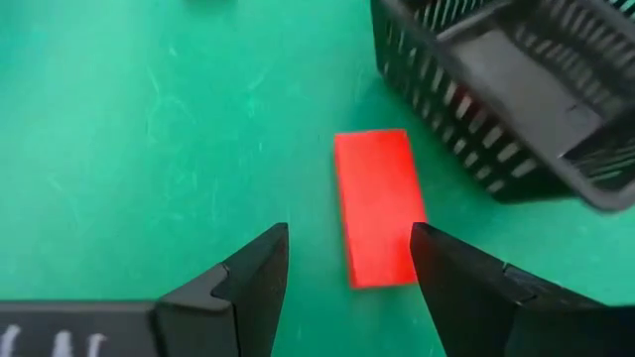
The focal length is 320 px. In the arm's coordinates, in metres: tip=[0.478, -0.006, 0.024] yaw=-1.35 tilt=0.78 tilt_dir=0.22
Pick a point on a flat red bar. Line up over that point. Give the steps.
Flat red bar: pixel (377, 206)
Going straight down, the gripper lands at: (348, 239)
Gap right in the image ≈ 0.011 m
Gap up in the image ≈ 0.012 m
Image right, in the arm's axes = (cos(yaw), sin(yaw)) = (cos(-1.35), sin(-1.35)) = (0.219, -0.976)
Image up, in the arm's axes = (-sin(yaw), cos(yaw)) = (0.976, 0.219)
Move = gap right × image right + gap up × image up = 0.011 × (0.219, -0.976) + 0.012 × (0.976, 0.219) = (0.014, -0.008) m
Goal = tip + move = (0.478, -0.006) + (0.014, -0.008) = (0.492, -0.014) m
Length of the move = √(0.014² + (-0.008)²) = 0.016 m
Lined up already (within 0.02 m)? 0.016 < 0.02, so yes
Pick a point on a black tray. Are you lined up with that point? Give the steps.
Black tray: pixel (516, 99)
Going straight down, the gripper lands at: (348, 239)
Gap right in the image ≈ 0.085 m
Gap up in the image ≈ 0.071 m
Image right, in the arm's axes = (cos(yaw), sin(yaw)) = (cos(-1.35), sin(-1.35)) = (0.219, -0.976)
Image up, in the arm's axes = (-sin(yaw), cos(yaw)) = (0.976, 0.219)
Move = gap right × image right + gap up × image up = 0.085 × (0.219, -0.976) + 0.071 × (0.976, 0.219) = (0.088, -0.067) m
Goal = tip + move = (0.478, -0.006) + (0.088, -0.067) = (0.566, -0.073) m
Length of the move = √(0.088² + (-0.067)²) = 0.111 m
Lined up (within 0.02 m)? 0.111 ≥ 0.02, so no
